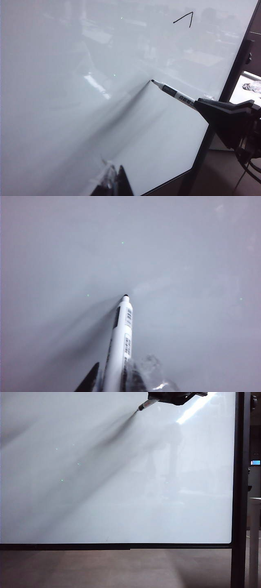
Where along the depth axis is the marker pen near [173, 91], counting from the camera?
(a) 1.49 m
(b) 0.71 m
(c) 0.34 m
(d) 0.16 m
c

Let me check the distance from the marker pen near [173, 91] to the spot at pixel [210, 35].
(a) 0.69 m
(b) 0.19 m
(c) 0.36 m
b

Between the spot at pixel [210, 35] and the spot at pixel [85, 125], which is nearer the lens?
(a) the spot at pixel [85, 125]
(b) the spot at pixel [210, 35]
a

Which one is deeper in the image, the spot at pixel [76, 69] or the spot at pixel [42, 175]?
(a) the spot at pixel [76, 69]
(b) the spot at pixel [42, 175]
b

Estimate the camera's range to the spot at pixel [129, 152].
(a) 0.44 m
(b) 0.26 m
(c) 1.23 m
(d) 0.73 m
a

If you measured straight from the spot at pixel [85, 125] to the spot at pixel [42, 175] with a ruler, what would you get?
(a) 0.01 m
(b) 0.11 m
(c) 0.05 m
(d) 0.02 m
b

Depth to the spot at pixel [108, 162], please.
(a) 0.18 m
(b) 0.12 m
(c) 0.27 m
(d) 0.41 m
d

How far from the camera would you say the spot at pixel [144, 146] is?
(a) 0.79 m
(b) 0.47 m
b

